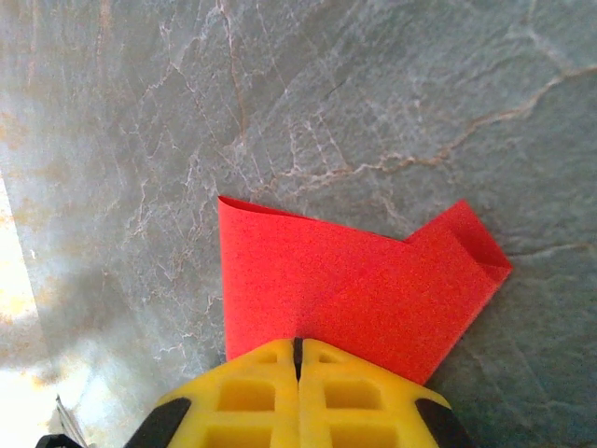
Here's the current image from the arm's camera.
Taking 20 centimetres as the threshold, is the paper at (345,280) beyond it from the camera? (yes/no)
No.
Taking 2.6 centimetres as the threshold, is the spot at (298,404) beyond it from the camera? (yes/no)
Yes.
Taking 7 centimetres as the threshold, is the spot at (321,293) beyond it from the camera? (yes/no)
Yes.
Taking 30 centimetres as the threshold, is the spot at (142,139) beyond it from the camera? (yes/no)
No.
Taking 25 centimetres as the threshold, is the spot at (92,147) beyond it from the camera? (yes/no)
No.
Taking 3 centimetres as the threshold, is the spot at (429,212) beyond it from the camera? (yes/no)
Yes.
